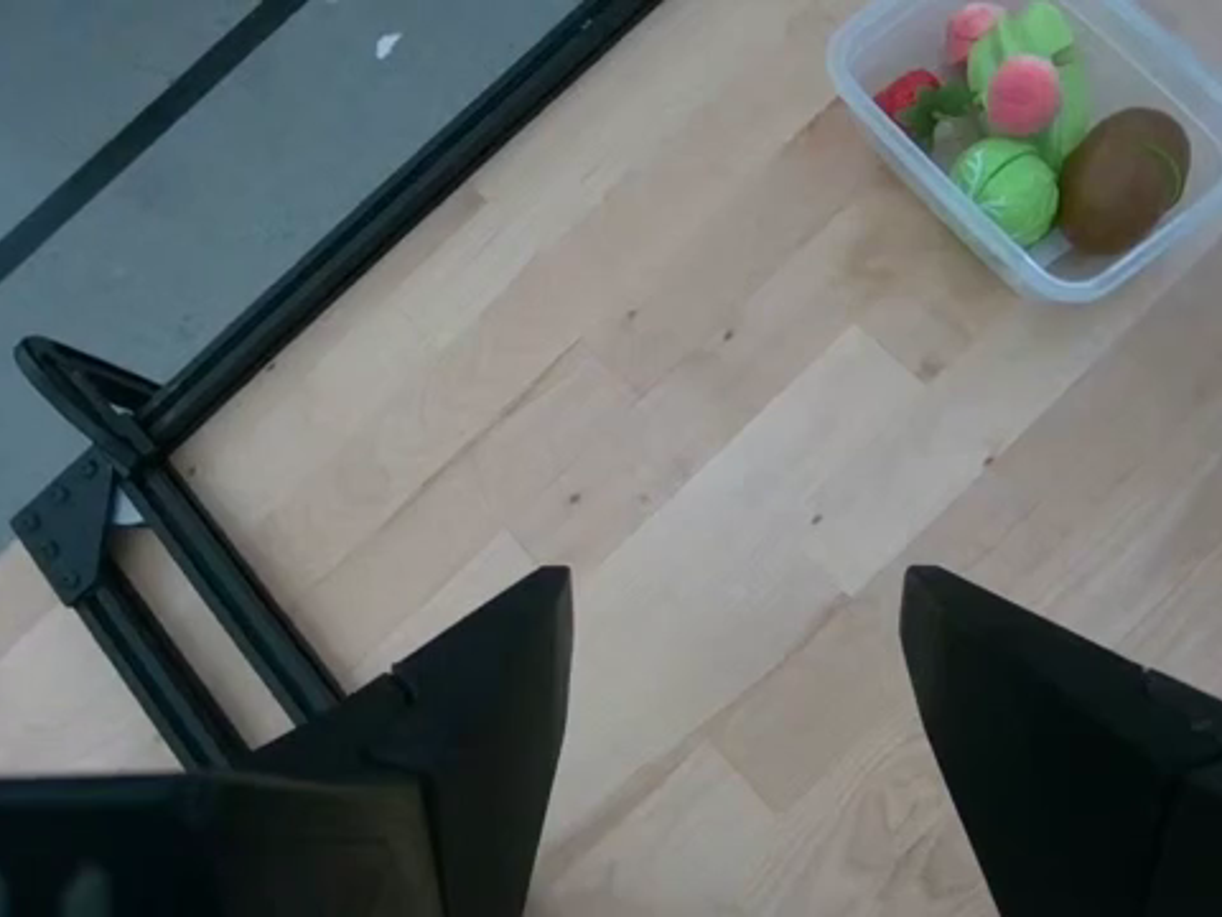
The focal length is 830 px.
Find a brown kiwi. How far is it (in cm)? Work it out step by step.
Position in the image: (1121, 169)
Endpoints: (1081, 143), (1162, 217)
Size in the image = sqrt((1162 - 1081)^2 + (217 - 143)^2) = 110 px
True size: about 4.7 cm
Depth = focal length * true size / size in the image = 830 * 4.7 / 110 = 35.5 cm
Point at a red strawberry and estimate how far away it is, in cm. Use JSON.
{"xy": [910, 100], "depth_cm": 39.5}
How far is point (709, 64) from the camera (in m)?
0.442
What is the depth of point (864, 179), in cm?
41.9
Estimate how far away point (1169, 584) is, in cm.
36.4
